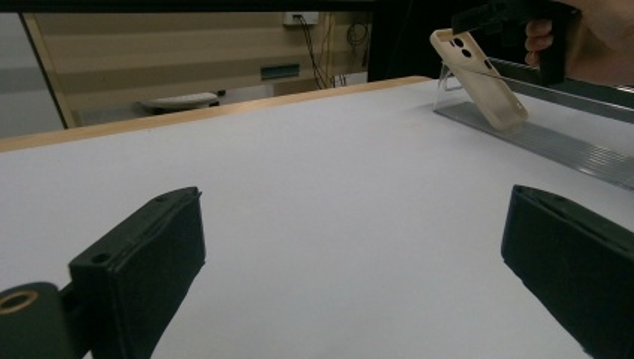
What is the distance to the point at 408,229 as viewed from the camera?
0.250 metres

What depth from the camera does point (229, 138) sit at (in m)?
0.378

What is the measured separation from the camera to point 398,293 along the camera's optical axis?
198 mm

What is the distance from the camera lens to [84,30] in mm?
1111

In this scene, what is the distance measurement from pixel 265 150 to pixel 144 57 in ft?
3.846

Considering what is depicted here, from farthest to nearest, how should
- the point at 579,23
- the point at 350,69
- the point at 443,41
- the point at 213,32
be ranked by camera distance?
the point at 350,69 → the point at 213,32 → the point at 443,41 → the point at 579,23

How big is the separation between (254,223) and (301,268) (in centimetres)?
5.8

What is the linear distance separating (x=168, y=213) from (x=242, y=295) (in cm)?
12.9

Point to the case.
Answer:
(482, 80)

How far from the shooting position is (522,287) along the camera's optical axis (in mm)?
206

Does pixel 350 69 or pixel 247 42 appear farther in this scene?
pixel 350 69

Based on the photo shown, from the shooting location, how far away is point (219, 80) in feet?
4.771

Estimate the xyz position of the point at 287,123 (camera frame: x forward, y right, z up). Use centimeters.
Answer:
(42.4, -3.9, 7.3)

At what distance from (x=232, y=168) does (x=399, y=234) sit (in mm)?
171

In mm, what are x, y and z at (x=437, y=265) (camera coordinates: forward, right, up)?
(220, 81, -58)

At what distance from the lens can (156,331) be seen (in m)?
0.070

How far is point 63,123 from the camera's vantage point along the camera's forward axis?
1.192 m

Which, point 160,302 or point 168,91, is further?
point 168,91
